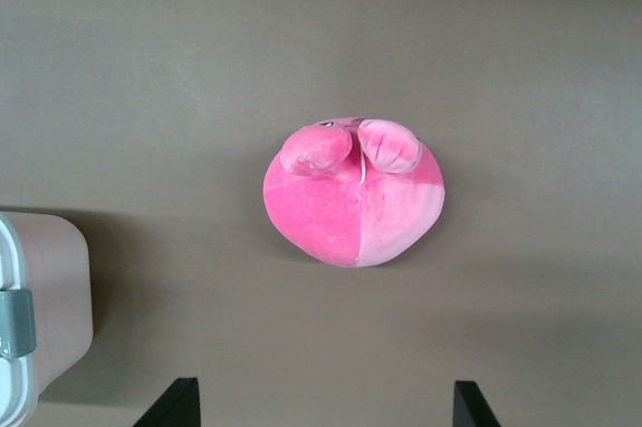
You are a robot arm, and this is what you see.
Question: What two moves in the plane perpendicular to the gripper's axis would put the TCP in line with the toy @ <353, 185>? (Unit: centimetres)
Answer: 1 centimetre right and 8 centimetres up.

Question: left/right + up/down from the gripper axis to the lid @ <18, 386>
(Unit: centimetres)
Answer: The gripper should go 32 centimetres left and 12 centimetres down.

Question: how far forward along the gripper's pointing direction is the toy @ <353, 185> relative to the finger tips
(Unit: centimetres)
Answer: 22 centimetres.

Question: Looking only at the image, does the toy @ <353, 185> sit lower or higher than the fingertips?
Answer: The toy @ <353, 185> is higher in the image.

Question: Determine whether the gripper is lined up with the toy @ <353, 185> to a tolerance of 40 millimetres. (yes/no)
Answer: No.

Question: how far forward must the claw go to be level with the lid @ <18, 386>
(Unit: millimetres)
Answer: 245 millimetres.

